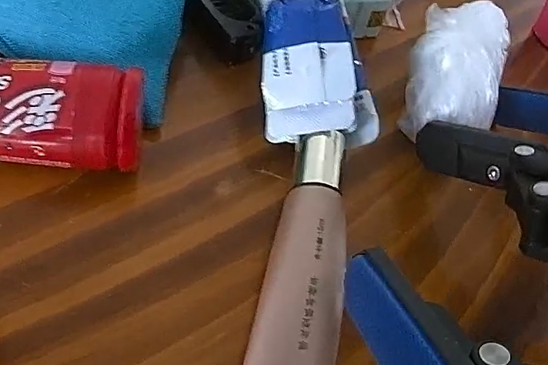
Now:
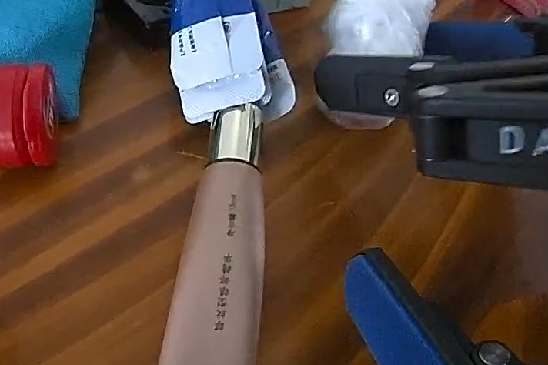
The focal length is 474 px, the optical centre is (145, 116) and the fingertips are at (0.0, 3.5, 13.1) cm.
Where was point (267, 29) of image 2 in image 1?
[356, 59]
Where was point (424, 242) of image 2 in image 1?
[477, 277]
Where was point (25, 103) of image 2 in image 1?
[122, 107]
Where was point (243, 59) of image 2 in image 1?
[336, 87]
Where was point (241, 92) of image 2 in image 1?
[329, 118]
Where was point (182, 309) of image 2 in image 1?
[267, 326]
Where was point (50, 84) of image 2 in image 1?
[142, 89]
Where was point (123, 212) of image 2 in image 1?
[205, 226]
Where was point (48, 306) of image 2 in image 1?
[128, 315]
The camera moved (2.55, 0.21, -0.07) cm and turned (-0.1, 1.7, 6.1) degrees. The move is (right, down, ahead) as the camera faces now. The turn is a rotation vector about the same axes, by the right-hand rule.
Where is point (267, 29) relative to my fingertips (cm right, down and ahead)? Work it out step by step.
Same point in image 1: (356, 59)
Lens distortion: too large to triangulate
Depth ≈ 15.9 cm
Right of the camera = (x - centre x) * depth / focal length = (267 - 145) * 15.9 / 474 = 4.1 cm
Down from the camera = (y - centre y) * depth / focal length = (29 - 116) * 15.9 / 474 = -2.9 cm
From the fingertips = (right, down, depth) - fingertips = (4.1, -2.9, 15.9) - (0.0, 3.5, 13.1) = (4.1, -6.4, 2.8) cm
Is that point where the fingertips would close? no
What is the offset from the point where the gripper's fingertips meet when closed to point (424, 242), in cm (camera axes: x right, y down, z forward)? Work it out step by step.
Same point in image 1: (477, 277)
Lens distortion: too large to triangulate
Depth ≈ 13.5 cm
Right of the camera ≈ 9.4 cm
Down from the camera ≈ 4.2 cm
From the fingertips = (right, down, depth) - fingertips = (9.4, 4.2, 13.5) - (0.0, 3.5, 13.1) = (9.4, 0.7, 0.4) cm
Is that point where the fingertips would close? no
